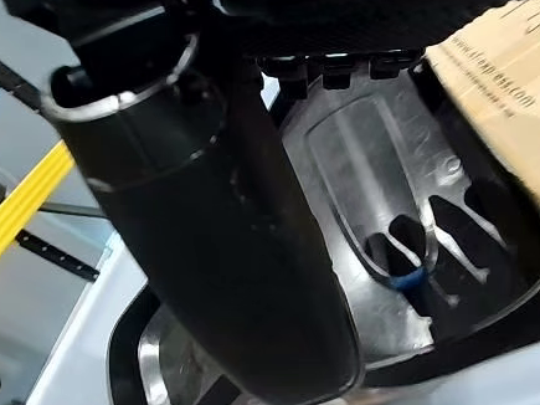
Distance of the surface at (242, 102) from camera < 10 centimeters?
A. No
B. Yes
B. Yes
